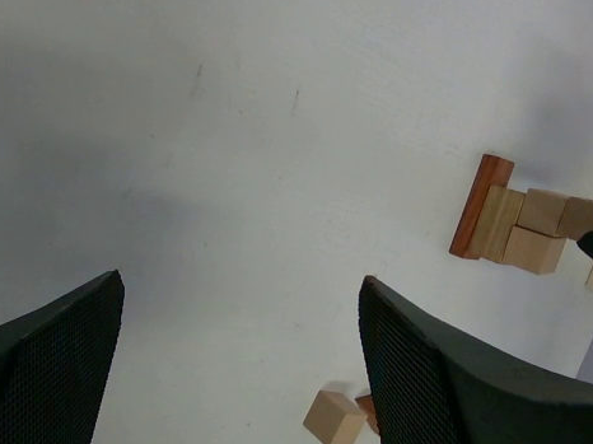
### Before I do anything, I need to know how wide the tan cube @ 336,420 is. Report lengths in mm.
40

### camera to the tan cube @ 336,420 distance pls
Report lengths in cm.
36.3

